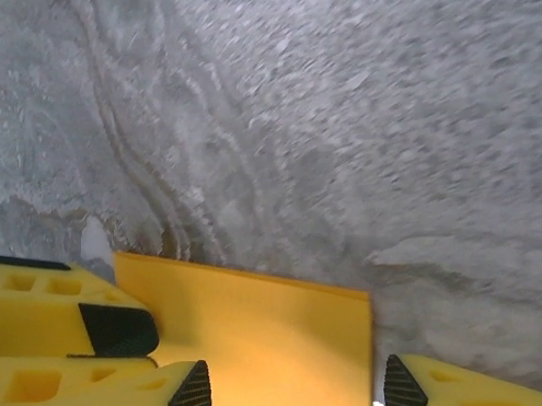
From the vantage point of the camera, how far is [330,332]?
0.333 ft

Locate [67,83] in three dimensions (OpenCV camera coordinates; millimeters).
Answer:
(-77, -45, 166)

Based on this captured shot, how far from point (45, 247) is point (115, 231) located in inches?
2.05

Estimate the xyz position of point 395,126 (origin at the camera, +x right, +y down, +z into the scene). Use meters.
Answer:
(0.026, -0.016, 0.090)

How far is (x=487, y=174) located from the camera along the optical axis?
79 millimetres

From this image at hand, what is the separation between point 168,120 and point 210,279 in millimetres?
50

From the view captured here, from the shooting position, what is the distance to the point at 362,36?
9.3 cm

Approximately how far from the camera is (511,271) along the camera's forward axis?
78 millimetres

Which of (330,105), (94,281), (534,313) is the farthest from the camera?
(94,281)

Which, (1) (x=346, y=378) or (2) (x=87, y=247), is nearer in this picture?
(1) (x=346, y=378)

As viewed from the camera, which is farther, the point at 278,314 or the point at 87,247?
the point at 87,247

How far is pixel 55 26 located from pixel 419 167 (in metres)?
0.151

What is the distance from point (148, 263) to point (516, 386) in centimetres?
10.9

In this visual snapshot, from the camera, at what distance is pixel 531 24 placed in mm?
74

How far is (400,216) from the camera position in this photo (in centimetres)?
9.0

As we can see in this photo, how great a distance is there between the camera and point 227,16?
4.57 inches

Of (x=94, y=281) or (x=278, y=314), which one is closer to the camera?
(x=278, y=314)

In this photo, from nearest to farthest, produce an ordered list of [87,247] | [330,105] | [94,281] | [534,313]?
[534,313], [330,105], [94,281], [87,247]

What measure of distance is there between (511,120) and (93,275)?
0.434 ft

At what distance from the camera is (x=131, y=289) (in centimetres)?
14.8

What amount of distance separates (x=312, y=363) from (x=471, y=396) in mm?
44

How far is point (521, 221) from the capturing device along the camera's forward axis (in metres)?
0.076

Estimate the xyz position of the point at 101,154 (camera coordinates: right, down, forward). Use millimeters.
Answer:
(-60, -17, 155)
